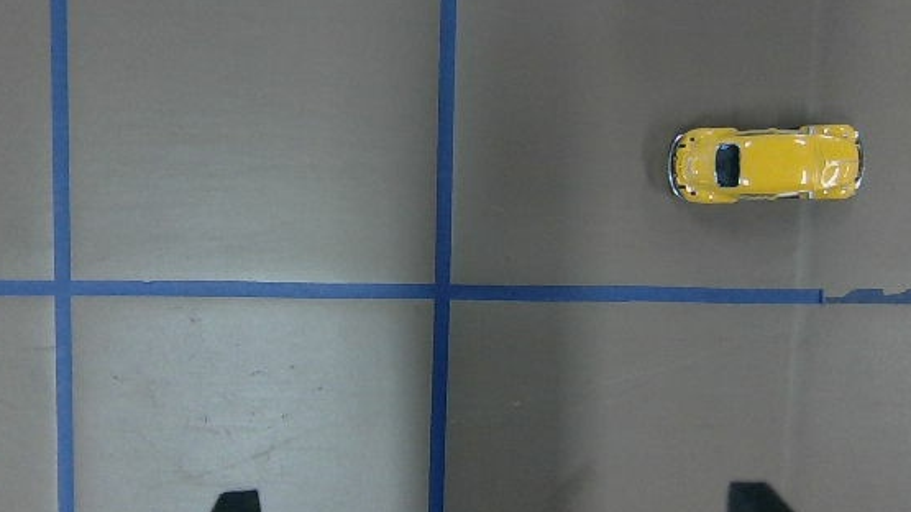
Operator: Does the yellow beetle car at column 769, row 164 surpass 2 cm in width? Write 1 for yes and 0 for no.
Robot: 1
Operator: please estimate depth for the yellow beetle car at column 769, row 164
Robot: 46.1 cm.
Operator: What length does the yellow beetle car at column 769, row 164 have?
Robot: 11.9 cm.
